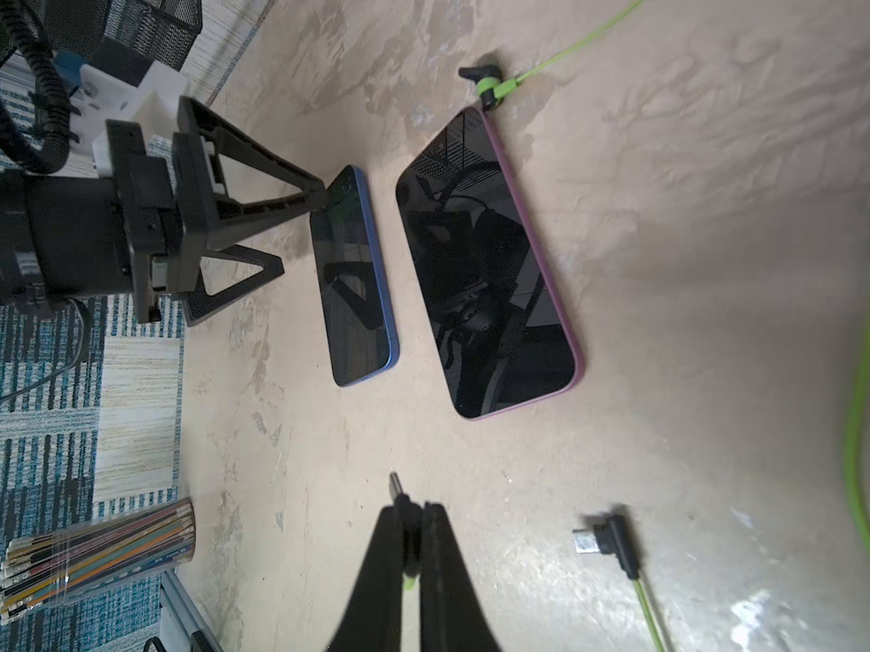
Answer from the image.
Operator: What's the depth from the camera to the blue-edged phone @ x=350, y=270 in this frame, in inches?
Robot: approx. 11.0 in
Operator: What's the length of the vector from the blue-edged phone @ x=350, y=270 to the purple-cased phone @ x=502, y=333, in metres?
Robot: approx. 0.139 m
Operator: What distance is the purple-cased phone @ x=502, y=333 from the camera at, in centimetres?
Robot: approx. 18.3 cm
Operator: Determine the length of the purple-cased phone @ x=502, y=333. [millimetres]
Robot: approx. 149 mm
